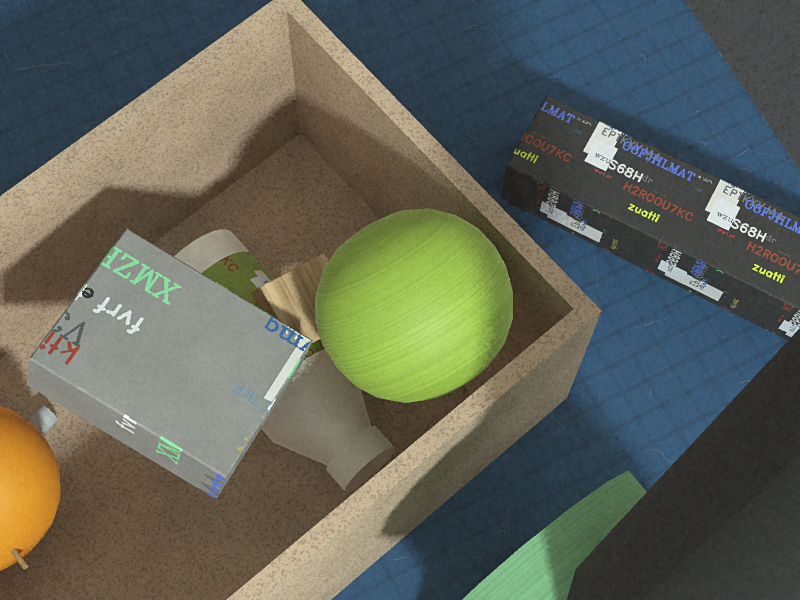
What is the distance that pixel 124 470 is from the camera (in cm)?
69.6

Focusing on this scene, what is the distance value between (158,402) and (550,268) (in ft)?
0.55

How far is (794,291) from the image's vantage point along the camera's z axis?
0.69 metres

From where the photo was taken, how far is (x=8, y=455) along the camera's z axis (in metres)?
0.62

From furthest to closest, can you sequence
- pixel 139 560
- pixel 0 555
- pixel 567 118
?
pixel 567 118
pixel 139 560
pixel 0 555

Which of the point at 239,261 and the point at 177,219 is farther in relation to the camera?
the point at 177,219

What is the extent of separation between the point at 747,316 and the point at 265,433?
0.793 ft

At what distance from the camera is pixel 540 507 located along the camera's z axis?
696mm

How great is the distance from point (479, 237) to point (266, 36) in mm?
143

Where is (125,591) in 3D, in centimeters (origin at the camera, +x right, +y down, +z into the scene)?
(-12.5, 13.3, 67.6)

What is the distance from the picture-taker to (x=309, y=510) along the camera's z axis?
0.69m

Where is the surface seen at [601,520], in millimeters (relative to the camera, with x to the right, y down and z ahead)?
(74, 81, 544)

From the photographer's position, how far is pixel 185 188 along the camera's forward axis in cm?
71.5

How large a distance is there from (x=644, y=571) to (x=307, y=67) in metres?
0.31

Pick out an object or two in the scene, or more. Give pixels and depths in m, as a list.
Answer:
- box (168,362): 0.597 m

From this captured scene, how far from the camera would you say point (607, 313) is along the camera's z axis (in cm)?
73.1

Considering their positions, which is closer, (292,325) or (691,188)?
(292,325)

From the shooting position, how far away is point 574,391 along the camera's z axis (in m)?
0.72
